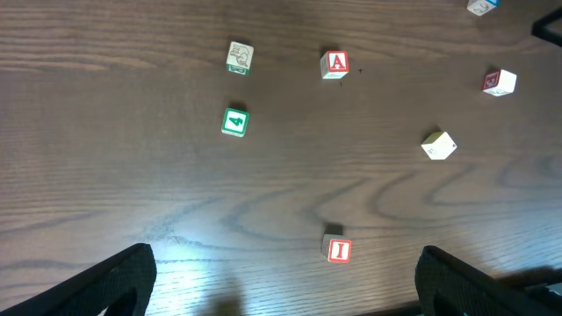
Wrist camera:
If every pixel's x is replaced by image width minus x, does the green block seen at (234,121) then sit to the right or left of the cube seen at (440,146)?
Right
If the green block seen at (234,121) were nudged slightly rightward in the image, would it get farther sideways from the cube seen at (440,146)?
No
